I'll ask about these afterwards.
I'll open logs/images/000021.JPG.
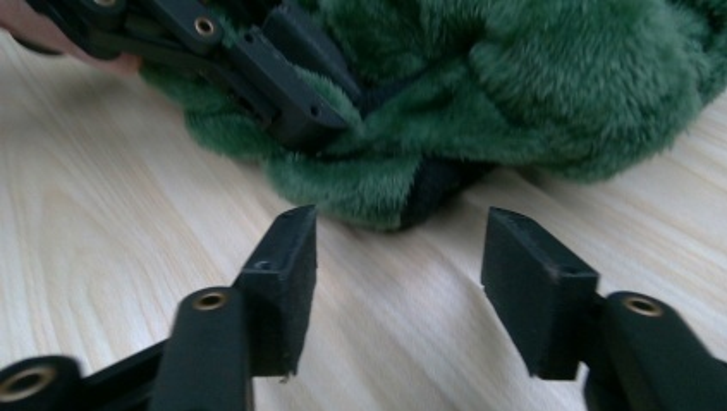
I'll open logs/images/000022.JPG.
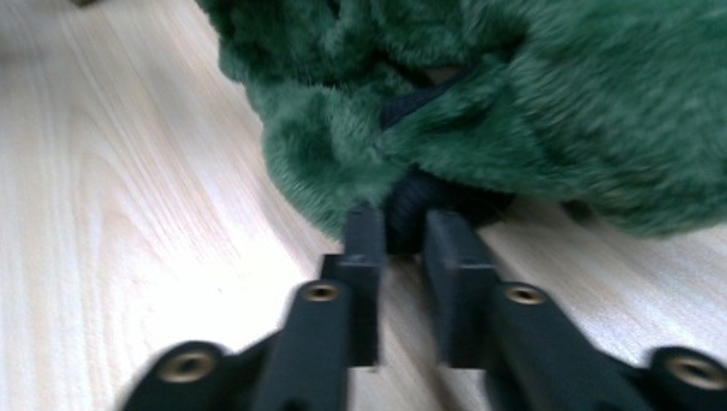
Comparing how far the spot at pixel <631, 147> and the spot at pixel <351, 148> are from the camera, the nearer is the spot at pixel <631, 147>.
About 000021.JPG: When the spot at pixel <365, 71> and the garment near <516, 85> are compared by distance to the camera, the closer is the garment near <516, 85>.
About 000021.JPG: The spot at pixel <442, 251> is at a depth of 4.9 in.
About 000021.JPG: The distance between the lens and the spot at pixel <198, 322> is 2.3 in.
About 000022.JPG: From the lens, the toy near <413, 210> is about 3.6 in away.
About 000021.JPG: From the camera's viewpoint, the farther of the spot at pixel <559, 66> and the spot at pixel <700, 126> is the spot at pixel <700, 126>.
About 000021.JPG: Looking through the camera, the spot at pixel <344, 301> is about 4.7 in away.
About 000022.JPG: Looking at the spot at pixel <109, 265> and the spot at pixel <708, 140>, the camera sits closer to the spot at pixel <708, 140>.
